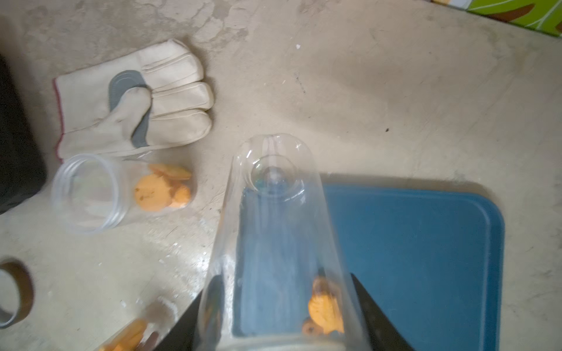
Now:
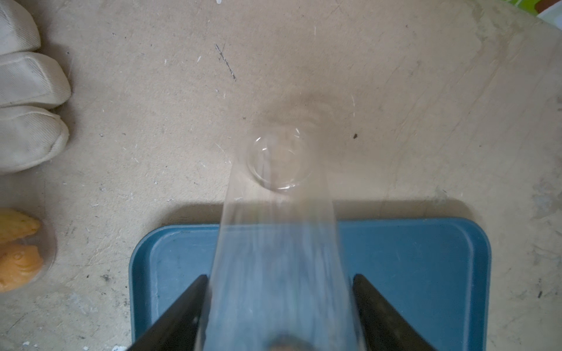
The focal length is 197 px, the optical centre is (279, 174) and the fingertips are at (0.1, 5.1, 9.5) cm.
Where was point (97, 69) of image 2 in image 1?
[228, 89]
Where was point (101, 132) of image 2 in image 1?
[226, 124]
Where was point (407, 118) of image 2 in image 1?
[430, 117]
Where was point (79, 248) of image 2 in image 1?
[208, 191]
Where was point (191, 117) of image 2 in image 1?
[277, 116]
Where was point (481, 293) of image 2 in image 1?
[496, 260]
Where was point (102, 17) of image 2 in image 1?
[233, 61]
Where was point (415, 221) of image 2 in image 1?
[435, 195]
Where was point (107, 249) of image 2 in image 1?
[222, 193]
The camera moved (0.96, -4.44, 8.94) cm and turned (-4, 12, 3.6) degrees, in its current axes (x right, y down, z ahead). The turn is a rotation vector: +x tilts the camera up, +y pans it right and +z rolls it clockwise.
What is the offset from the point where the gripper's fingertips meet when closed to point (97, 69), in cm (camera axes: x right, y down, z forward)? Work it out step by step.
Match in image 1: (228, 89)
Lens distortion: small
Corrected for the turn = (228, 89) rotated by (4, -12, -3.6) degrees = (171, 69)
Disparity in x = 171 - 97 = 74 px
Pixels from centre = 171 - 279 = -108 px
Depth = (focal length × move right - pixels from centre × move ahead) / disparity = (197 × 0.96 - (-108) × 8.94) / 74 = (189.12 - (-965.52)) / 74 = 1154.64 / 74 = 15.6 cm
Right of the camera ≈ -14.4 cm
Down from the camera ≈ -7.8 cm
Offset = (right, down, depth) - fingertips = (-14.4, -7.8, 15.6) - (0.1, 5.1, 9.5) = (-14.5, -12.9, 6.1) cm
Would the fingertips close on that exact spot? no
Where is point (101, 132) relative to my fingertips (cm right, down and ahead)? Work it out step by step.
Match in image 1: (226, 124)
Lens distortion: small
Corrected for the turn = (226, 124) rotated by (4, -12, -3.6) degrees = (173, 109)
Disparity in x = 173 - 101 = 72 px
Pixels from centre = 173 - 279 = -106 px
Depth = (focal length × move right - pixels from centre × move ahead) / disparity = (197 × 0.96 - (-106) × 8.94) / 72 = (189.12 - (-947.64)) / 72 = 1136.76 / 72 = 15.8 cm
Right of the camera ≈ -14.3 cm
Down from the camera ≈ -3.2 cm
Offset = (right, down, depth) - fingertips = (-14.3, -3.2, 15.8) - (0.1, 5.1, 9.5) = (-14.4, -8.3, 6.3) cm
Would the fingertips close on that exact spot? no
